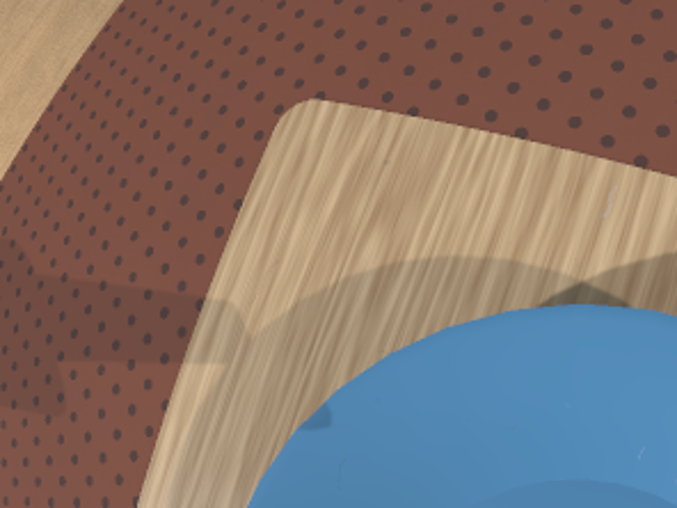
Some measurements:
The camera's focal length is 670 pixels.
Is the point at (101, 406) in excess of 0.5 meters from the lens? (yes/no) Answer: no
From the camera's viewpoint, is the point at (545, 461) closer in than the point at (177, 152)? (yes/no) Answer: yes
The point at (595, 90): less than 0.3 meters from camera? (yes/no) Answer: yes
I want to know how far the point at (83, 445) is from the point at (545, 461). Answer: 0.151 meters
At what distance from the camera does the point at (232, 449) appear? Answer: 0.180 meters
Depth estimate for the point at (83, 445), please. Answer: 0.208 meters
From this vantage point, how far off is the point at (522, 197)? Answer: 0.162 meters
What is the Euclidean distance between the point at (522, 197) and the point at (177, 152)? Answer: 0.119 meters
